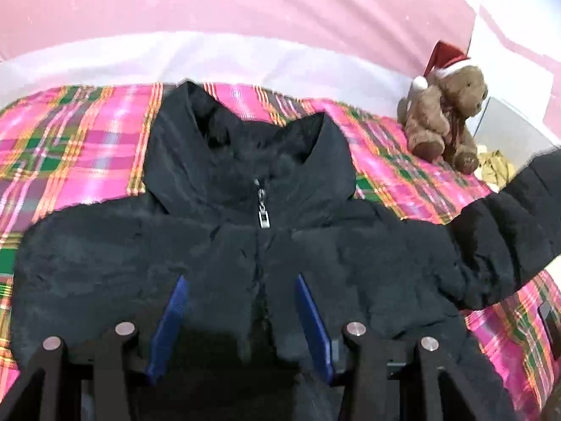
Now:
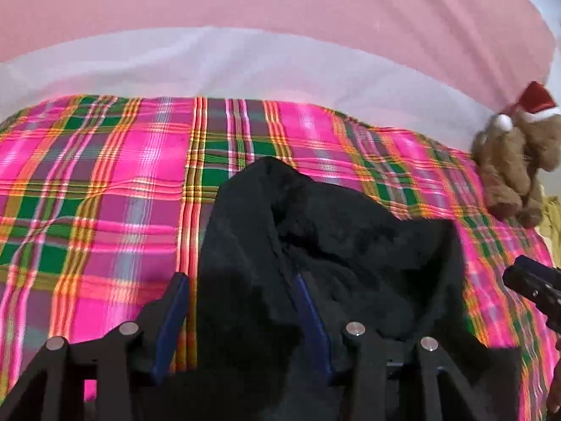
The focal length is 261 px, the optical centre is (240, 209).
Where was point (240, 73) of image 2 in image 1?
[186, 64]
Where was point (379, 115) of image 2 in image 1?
[299, 87]
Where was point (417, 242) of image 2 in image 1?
[300, 130]
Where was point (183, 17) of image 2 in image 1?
[145, 26]
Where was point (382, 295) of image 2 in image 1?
[271, 154]
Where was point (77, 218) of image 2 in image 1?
[70, 144]
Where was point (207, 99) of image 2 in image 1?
[162, 85]
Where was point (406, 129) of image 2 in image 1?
[326, 98]
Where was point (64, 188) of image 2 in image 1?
[60, 131]
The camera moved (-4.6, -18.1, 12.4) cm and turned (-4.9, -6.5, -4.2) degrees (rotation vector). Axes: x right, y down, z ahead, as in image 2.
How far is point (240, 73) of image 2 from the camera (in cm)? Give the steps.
Same point in image 1: (186, 64)
Lens distortion: too large to triangulate
Depth by eye ~ 47.0 cm
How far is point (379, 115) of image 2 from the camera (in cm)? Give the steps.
Same point in image 1: (299, 87)
Lens distortion: too large to triangulate
Depth by eye ~ 53.4 cm
